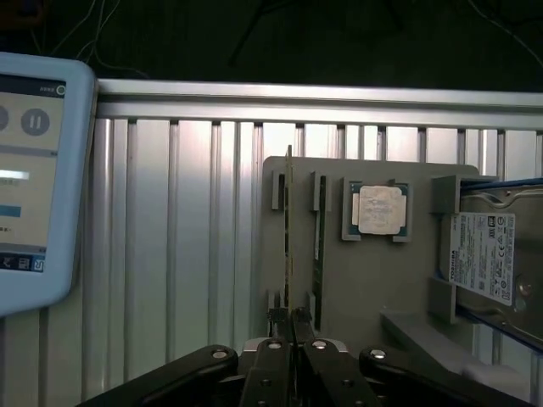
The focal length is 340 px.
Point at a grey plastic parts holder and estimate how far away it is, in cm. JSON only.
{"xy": [373, 288], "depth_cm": 31.3}
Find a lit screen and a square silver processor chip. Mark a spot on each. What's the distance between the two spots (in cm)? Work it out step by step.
Lit screen: at (34, 170), depth ≈ 28.2 cm
Square silver processor chip: at (377, 209), depth ≈ 30.1 cm
Difference in the image plane ≈ 30.0 cm
Depth difference = 30.1 - 28.2 = 1.9 cm
Distance = √(difference in the image plane² + depth difference²) = √(30.0² + 1.9²) = 30.1 cm
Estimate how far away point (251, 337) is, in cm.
31.6
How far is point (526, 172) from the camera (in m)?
0.33
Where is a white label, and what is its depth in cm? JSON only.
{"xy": [484, 254], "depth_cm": 24.7}
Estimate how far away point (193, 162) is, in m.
0.32
